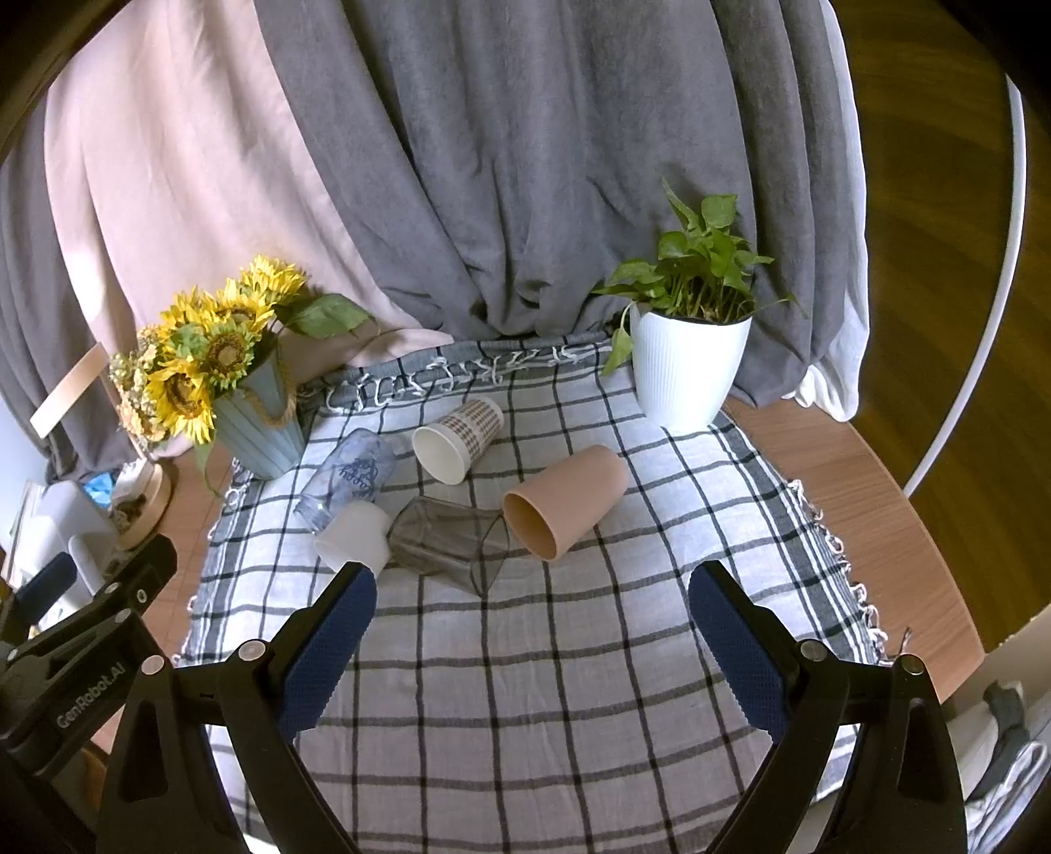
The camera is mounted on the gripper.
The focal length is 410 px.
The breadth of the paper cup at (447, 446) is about 5.8 centimetres.
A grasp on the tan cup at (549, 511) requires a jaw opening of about 6.5 centimetres.
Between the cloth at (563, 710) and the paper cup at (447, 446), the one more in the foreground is the cloth.
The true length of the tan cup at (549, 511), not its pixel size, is 12.0 centimetres.
